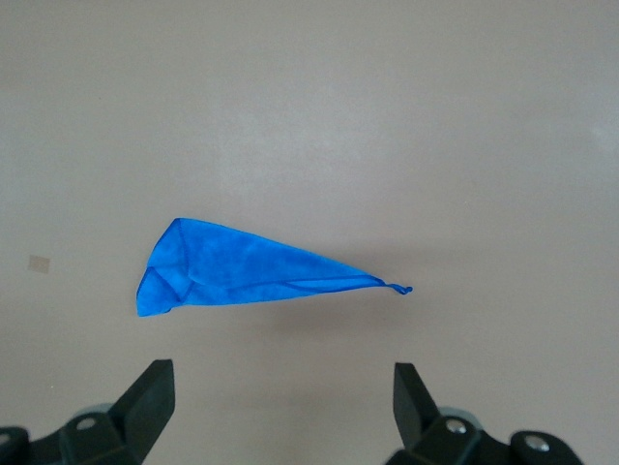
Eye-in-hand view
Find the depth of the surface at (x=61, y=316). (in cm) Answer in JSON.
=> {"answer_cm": 56.7}
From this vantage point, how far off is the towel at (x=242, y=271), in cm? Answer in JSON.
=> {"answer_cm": 54.9}
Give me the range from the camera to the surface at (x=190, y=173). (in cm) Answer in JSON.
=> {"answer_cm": 54.4}
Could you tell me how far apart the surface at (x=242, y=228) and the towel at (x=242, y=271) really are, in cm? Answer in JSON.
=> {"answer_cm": 6.4}
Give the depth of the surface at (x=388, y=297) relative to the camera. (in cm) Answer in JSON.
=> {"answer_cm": 56.2}
